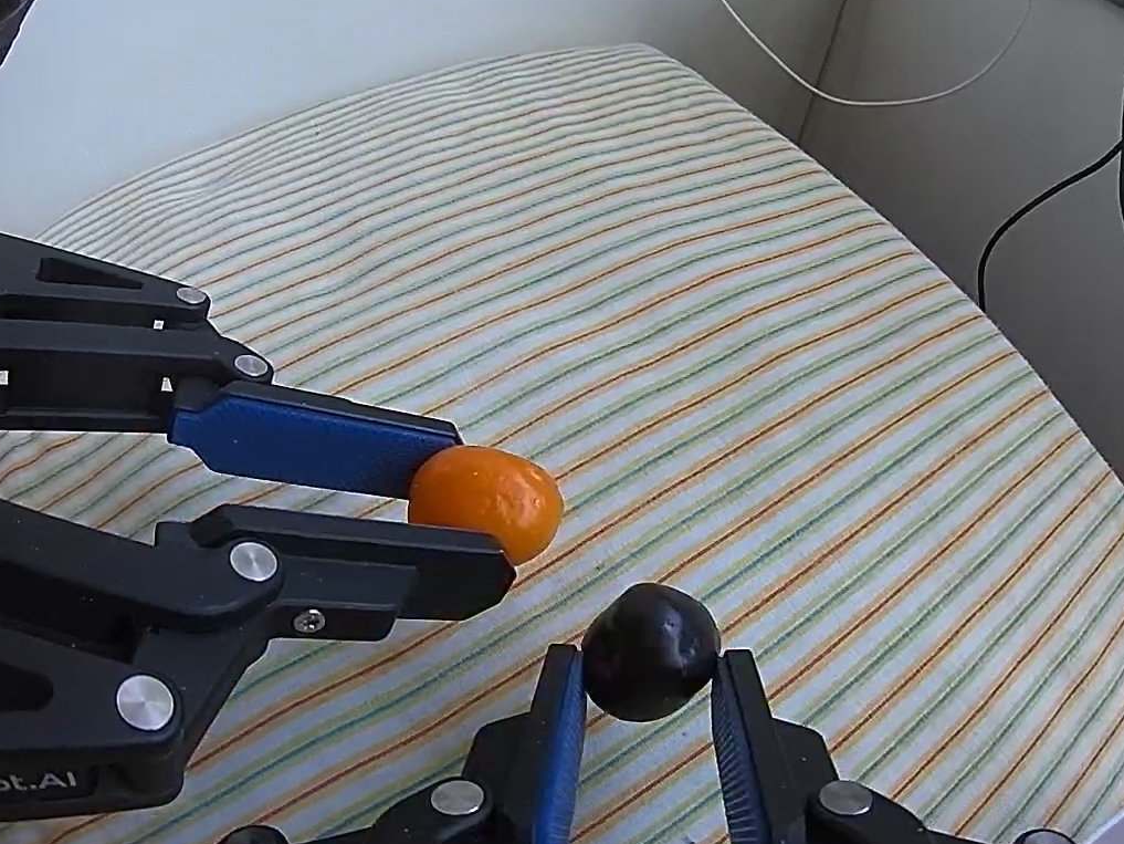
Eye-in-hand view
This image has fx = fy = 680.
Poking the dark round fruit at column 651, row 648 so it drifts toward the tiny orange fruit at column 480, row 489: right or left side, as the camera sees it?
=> right
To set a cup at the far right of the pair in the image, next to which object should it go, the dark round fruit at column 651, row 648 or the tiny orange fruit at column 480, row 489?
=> the dark round fruit
